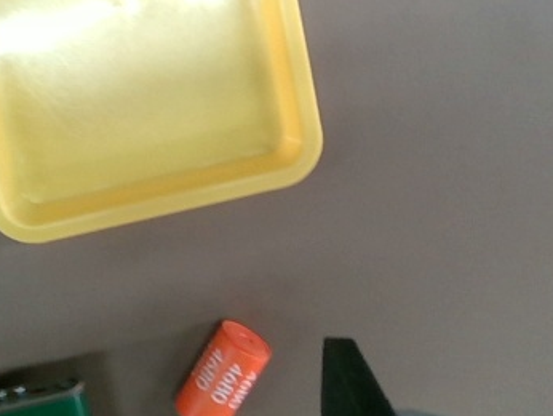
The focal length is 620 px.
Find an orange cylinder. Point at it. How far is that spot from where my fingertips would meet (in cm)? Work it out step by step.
Where the fingertips would meet: pixel (147, 352), depth ≈ 16.4 cm
Orange cylinder: pixel (232, 364), depth ≈ 49.1 cm
Forward = object depth - fingertip depth = 49.1 - 16.4 = 32.7 cm
Right of the fingertips ≈ 4.6 cm
Down from the fingertips ≈ 12.9 cm
Distance = sqrt(forward^2 + right^2 + down^2) = sqrt(32.7^2 + 4.6^2 + 12.9^2) = 35.5 cm
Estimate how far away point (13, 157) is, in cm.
49.0
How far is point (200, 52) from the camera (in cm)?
49.1
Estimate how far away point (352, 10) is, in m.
0.496
